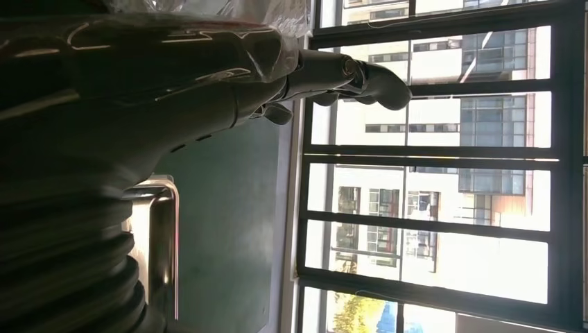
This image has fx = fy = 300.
The range from the camera to the spot at (169, 236) is 30.0 centimetres.
